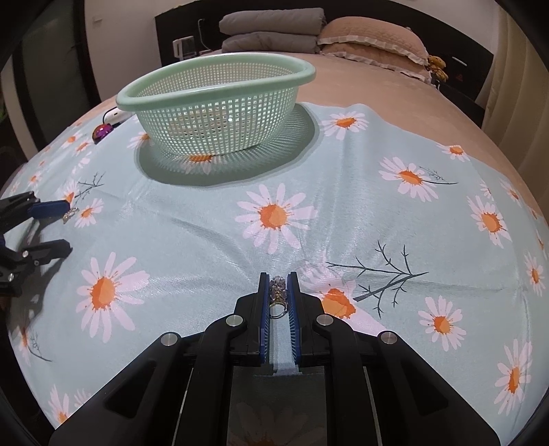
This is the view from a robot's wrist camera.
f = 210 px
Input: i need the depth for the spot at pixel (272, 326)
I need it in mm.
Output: 101 mm
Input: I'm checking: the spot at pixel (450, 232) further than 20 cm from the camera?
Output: no
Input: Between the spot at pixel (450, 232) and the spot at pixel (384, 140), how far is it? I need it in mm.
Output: 124 mm
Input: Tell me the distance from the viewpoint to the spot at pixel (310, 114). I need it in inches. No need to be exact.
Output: 9 in
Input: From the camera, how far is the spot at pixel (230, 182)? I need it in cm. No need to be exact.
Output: 17 cm
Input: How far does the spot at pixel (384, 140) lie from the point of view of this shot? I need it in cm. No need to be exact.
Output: 20 cm
